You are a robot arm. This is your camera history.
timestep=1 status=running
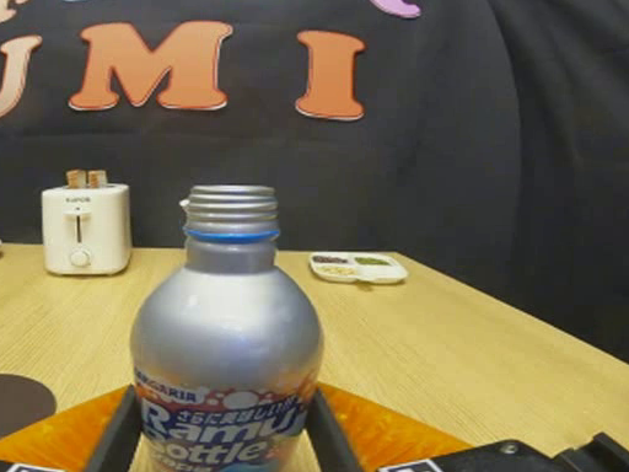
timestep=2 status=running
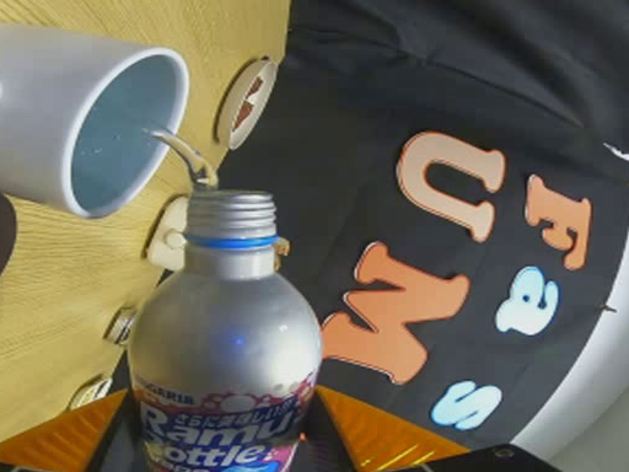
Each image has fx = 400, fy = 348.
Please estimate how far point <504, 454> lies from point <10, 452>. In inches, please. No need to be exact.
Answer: Roughly 5in
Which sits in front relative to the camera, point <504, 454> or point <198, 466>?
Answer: Point <504, 454>
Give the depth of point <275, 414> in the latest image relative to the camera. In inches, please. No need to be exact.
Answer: Roughly 4in
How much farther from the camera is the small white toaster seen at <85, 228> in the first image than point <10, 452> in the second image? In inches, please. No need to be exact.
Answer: 20in
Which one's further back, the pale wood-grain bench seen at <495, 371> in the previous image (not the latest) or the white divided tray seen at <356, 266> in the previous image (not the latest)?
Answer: The white divided tray
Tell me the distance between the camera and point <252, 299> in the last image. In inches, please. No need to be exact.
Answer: Roughly 4in
